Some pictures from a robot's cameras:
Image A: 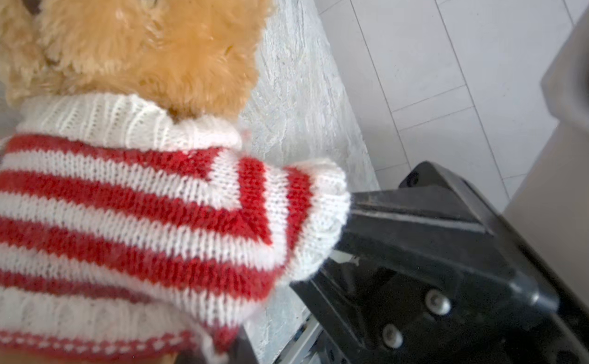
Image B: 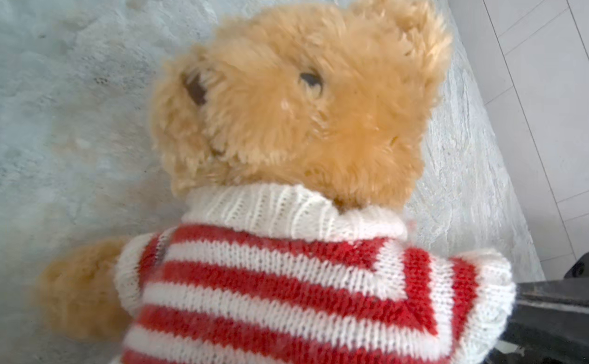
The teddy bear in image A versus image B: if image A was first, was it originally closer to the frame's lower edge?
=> no
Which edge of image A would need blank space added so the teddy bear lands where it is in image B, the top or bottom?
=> top
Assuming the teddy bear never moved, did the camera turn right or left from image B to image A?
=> right
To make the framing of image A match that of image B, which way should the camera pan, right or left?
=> left
